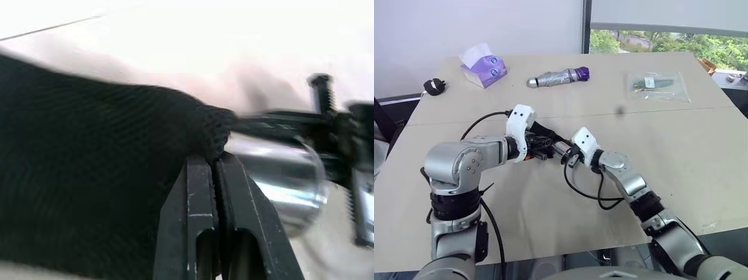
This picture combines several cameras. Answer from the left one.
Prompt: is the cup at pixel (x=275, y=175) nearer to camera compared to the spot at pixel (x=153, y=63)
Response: Yep.

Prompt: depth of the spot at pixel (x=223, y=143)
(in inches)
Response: 3.6

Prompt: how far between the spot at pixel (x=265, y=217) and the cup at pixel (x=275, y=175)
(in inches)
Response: 2.1

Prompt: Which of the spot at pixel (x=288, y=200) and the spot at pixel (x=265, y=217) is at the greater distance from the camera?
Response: spot at pixel (x=288, y=200)

